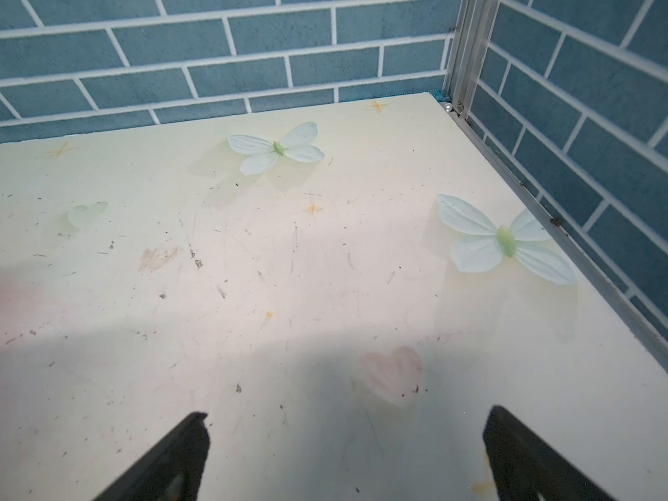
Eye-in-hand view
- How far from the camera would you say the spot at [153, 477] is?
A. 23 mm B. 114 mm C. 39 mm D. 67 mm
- D. 67 mm
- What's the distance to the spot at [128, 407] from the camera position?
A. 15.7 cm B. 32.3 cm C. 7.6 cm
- A. 15.7 cm
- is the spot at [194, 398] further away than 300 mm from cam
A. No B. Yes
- A. No
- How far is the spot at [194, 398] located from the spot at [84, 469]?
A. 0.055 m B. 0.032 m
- A. 0.055 m
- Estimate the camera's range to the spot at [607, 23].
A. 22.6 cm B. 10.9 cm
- A. 22.6 cm
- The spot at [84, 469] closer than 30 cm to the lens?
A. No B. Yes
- B. Yes
